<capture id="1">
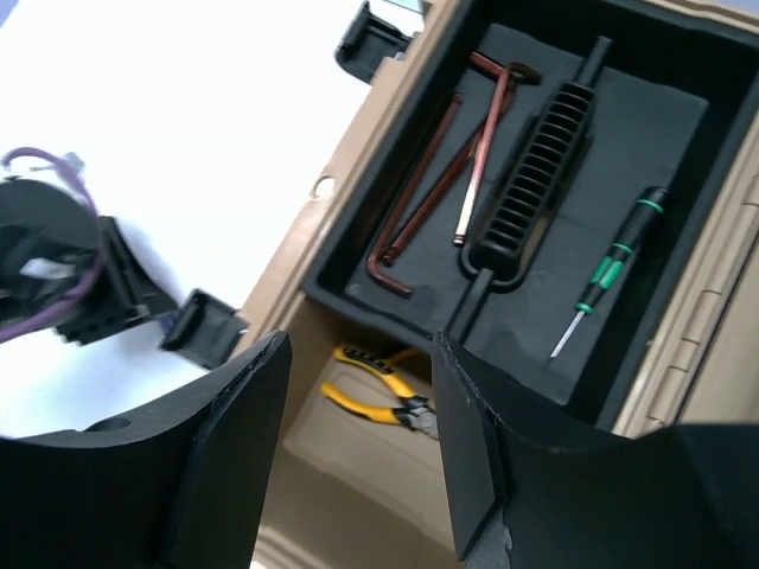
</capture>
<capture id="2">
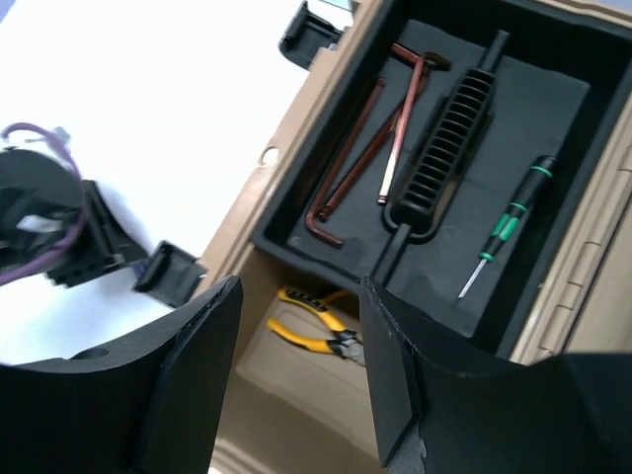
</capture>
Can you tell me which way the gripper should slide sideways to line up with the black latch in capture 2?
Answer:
Left.
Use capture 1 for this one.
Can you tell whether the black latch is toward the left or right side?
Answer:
Left.
